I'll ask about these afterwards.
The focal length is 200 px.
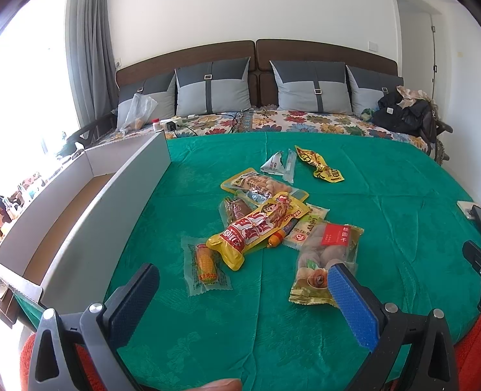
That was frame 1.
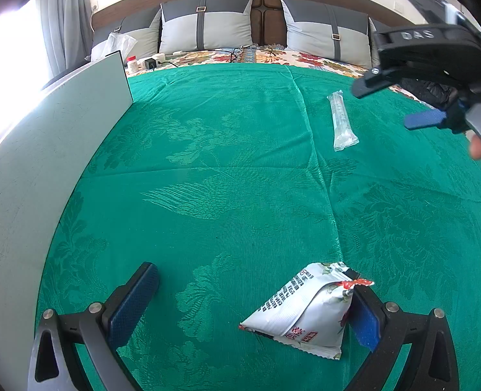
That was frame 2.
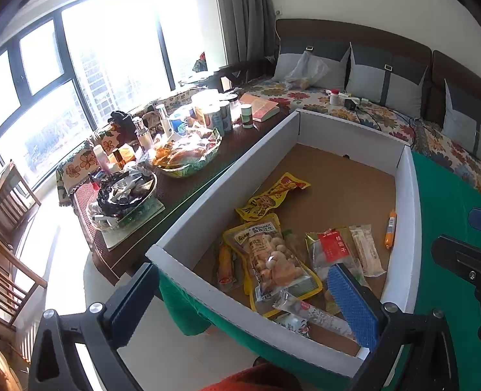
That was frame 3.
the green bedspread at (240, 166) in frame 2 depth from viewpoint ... 16.6 centimetres
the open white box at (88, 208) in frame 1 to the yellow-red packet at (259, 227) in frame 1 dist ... 25.5 centimetres
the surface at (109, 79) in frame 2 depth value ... 19.7 centimetres
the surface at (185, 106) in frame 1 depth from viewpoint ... 133.5 centimetres
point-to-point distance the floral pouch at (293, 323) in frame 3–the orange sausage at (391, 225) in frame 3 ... 26.9 centimetres
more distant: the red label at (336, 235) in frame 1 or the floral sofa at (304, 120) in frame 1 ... the floral sofa
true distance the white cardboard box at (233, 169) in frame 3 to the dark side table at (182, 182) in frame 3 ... 31.4 centimetres
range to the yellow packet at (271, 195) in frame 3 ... 37.6 centimetres
